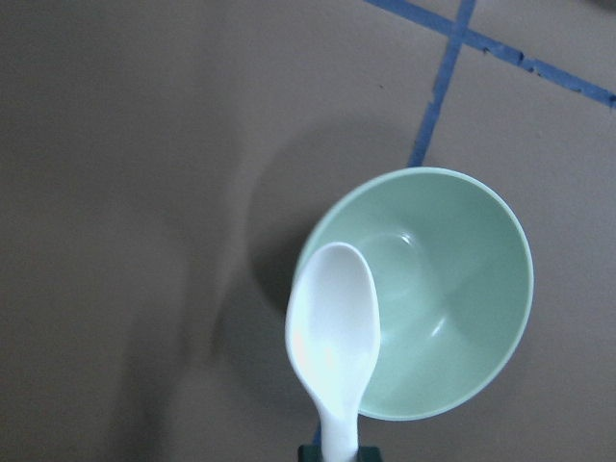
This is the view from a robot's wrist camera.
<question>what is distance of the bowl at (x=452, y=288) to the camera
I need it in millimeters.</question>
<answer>279 mm.</answer>
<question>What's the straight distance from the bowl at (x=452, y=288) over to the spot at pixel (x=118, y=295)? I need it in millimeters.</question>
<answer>200 mm.</answer>
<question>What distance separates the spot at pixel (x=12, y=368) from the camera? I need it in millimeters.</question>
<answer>249 mm.</answer>
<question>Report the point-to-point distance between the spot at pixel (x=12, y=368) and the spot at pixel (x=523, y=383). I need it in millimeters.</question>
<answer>330 mm.</answer>
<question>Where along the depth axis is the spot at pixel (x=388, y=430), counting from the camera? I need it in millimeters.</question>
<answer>303 mm.</answer>
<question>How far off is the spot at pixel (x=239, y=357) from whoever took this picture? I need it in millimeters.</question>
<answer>275 mm.</answer>
